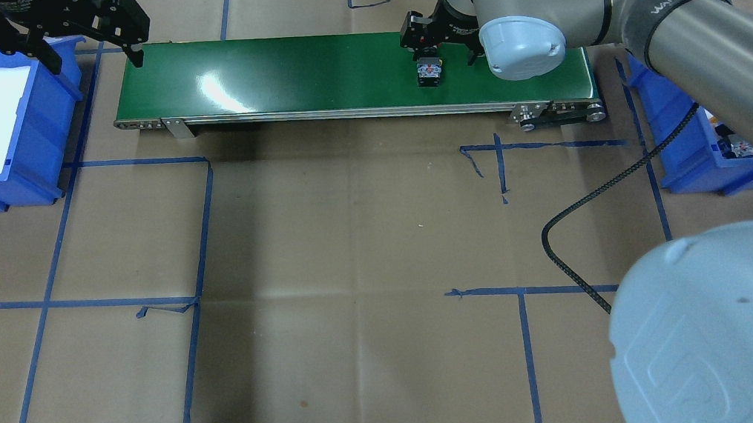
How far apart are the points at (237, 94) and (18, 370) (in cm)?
53.1
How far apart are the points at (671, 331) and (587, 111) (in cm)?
67.3
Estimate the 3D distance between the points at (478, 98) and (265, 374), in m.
0.533
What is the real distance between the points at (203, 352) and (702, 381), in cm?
68.2
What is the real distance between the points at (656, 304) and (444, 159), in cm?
63.9
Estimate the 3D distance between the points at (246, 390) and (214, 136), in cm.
41.8
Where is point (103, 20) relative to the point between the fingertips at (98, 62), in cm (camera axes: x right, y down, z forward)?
3.2, -3.1, -5.8
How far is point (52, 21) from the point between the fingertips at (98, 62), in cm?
8.5
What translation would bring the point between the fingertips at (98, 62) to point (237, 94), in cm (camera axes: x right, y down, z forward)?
9.6, -0.2, 29.2
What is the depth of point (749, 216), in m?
0.805
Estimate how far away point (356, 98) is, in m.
0.848
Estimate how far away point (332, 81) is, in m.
0.869
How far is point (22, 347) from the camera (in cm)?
77.7
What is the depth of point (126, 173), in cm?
89.3
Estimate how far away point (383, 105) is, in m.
0.844
